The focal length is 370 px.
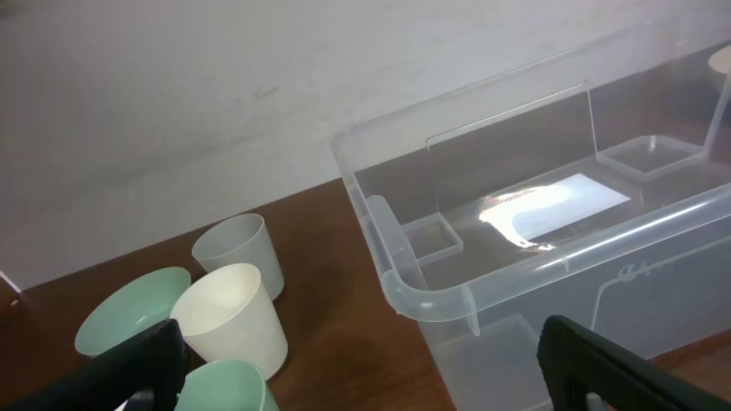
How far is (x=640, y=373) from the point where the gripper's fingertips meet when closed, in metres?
0.058

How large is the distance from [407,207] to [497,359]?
0.827 ft

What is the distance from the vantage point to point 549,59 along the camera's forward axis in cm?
38.4

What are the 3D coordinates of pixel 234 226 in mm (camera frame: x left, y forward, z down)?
(142, 397, 22)

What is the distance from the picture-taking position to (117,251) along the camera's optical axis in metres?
0.618

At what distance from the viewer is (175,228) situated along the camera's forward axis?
2.025 ft

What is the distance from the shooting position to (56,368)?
41.4 cm

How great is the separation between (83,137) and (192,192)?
164 millimetres

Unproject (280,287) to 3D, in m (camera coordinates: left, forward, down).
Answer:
(0.096, 0.410, 0.089)

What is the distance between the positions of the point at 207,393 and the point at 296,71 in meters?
0.444

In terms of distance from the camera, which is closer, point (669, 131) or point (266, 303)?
point (266, 303)

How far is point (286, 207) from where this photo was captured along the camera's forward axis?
594mm

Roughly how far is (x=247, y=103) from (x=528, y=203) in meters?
0.411

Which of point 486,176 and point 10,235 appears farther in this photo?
point 10,235

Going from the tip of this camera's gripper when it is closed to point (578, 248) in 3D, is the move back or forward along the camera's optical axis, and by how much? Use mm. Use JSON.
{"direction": "forward", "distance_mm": 51}

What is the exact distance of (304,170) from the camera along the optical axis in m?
0.611

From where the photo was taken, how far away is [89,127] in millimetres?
529

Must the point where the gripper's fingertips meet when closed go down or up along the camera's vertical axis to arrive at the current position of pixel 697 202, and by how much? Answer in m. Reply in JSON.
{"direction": "up", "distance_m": 0.035}

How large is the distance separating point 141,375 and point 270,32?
0.526 metres

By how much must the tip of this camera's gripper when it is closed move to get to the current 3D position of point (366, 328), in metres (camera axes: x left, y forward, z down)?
(0.000, 0.237, 0.076)

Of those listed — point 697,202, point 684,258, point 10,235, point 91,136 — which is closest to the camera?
point 697,202

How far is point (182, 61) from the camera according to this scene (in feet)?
1.680

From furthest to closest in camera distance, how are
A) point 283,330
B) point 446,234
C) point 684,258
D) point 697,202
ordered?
point 446,234
point 283,330
point 684,258
point 697,202

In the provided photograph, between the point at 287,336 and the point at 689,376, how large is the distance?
30.2 centimetres

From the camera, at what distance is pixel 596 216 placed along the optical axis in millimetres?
360

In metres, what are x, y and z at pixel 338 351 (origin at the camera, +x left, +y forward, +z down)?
(0.025, 0.320, 0.125)
